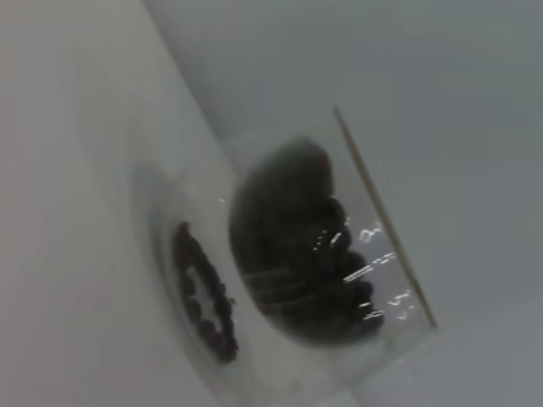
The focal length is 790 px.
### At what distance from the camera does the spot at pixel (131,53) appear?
Roughly 15 inches

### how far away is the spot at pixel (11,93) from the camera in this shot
Roughly 9 inches

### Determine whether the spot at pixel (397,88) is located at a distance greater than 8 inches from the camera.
Yes

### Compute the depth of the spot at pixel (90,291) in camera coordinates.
Roughly 8 inches

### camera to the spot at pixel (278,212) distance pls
Roughly 10 inches

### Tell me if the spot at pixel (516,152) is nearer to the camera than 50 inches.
Yes

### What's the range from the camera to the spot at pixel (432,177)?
Roughly 22 inches

